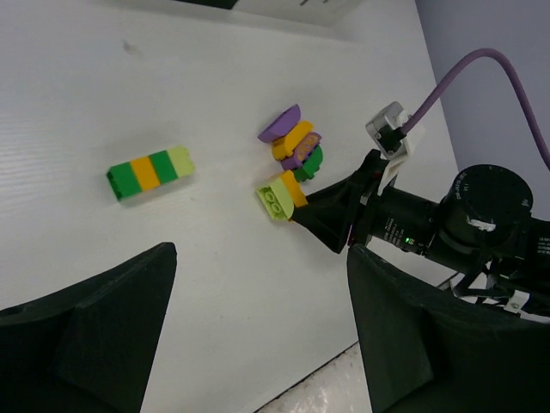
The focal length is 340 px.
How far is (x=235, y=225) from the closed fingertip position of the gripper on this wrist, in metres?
0.26

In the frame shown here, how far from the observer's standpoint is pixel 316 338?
18.00 inches

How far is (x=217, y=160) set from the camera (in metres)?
0.41

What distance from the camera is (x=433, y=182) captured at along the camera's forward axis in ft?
2.16

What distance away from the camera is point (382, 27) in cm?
62.6

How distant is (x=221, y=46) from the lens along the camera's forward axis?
1.403 feet

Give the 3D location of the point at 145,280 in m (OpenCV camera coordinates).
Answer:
(-0.043, 0.023, 0.114)

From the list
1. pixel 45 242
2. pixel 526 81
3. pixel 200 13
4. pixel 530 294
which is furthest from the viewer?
pixel 526 81

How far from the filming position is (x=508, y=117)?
659mm

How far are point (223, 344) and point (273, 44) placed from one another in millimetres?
406

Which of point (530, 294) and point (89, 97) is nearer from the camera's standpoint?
point (530, 294)

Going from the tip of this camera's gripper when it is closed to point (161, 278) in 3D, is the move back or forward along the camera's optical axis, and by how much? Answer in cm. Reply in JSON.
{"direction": "back", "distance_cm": 1.9}

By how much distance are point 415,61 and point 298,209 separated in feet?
1.57

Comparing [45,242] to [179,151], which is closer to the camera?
[45,242]

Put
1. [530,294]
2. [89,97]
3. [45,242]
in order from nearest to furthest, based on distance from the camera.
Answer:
[530,294] → [45,242] → [89,97]

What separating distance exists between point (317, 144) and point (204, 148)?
15.7 centimetres

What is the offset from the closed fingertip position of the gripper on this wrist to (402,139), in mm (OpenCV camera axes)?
(119, -79, 140)

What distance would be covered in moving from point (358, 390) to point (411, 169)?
390mm

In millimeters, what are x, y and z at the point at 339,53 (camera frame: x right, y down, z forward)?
(111, -260, 550)

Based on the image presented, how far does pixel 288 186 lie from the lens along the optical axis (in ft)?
1.38

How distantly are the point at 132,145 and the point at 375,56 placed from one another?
466 millimetres

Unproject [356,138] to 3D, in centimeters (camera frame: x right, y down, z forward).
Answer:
(13.8, -12.0, 54.9)

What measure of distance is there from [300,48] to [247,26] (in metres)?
0.09

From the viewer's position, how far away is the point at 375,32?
24.03 inches

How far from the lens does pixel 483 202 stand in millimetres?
263

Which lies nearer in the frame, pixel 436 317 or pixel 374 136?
pixel 436 317

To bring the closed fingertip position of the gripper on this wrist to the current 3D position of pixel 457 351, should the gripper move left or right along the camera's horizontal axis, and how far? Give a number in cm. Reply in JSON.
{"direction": "right", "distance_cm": 3.9}
